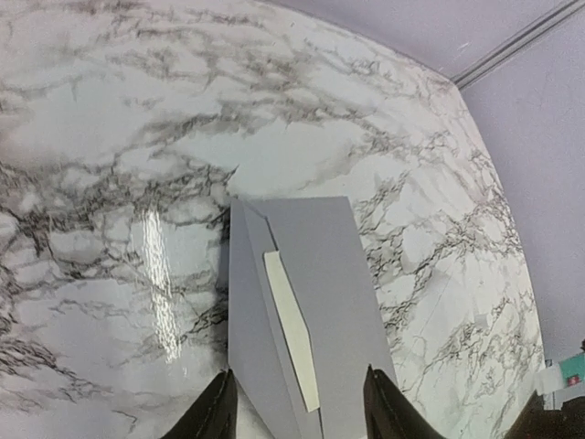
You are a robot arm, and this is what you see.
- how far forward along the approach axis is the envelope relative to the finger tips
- 11.3 cm
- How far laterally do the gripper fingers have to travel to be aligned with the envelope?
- 0.6 cm to the right
